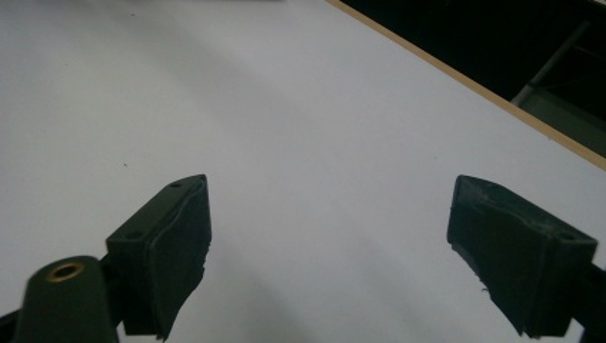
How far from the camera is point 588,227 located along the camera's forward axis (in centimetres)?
23.5

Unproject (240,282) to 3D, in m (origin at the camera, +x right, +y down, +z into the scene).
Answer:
(-0.027, 0.049, 0.137)

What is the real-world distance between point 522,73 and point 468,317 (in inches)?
63.49

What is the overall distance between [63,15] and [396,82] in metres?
0.31

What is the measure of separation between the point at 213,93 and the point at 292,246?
0.448 feet

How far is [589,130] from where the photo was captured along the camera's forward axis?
4.308 feet

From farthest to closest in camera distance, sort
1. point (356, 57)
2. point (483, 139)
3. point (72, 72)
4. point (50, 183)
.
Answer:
point (356, 57) > point (483, 139) > point (72, 72) > point (50, 183)

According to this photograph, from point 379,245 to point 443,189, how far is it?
0.271 ft

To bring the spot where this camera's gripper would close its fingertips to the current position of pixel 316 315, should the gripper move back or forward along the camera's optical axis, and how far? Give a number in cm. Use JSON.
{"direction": "forward", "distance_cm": 2.4}

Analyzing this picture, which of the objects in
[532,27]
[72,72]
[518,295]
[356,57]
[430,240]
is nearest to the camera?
[518,295]

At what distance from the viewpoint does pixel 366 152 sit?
22.9 centimetres

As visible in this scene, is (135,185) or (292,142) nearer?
(135,185)

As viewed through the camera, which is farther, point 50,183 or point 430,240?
point 430,240

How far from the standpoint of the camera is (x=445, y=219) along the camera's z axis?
20.0 cm

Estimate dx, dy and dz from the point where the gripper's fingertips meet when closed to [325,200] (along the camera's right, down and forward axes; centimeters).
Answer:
(0.5, 1.1, 7.2)

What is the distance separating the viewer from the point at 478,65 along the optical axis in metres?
1.48

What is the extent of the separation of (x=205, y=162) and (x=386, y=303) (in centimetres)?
12.4

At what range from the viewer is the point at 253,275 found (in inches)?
5.56

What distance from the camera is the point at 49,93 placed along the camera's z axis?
0.19 m

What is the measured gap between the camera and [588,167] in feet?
1.01

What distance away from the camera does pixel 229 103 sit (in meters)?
0.23

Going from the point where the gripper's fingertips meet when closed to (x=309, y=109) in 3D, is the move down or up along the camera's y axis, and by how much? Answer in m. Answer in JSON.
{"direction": "up", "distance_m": 0.056}

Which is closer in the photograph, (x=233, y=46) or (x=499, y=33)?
(x=233, y=46)

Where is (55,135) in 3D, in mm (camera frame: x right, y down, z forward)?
(-135, -20, 168)

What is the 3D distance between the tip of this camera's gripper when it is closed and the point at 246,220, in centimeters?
6.4

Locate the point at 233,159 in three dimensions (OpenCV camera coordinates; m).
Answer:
(-0.042, -0.007, 0.189)

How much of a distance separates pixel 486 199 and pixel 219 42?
279 millimetres
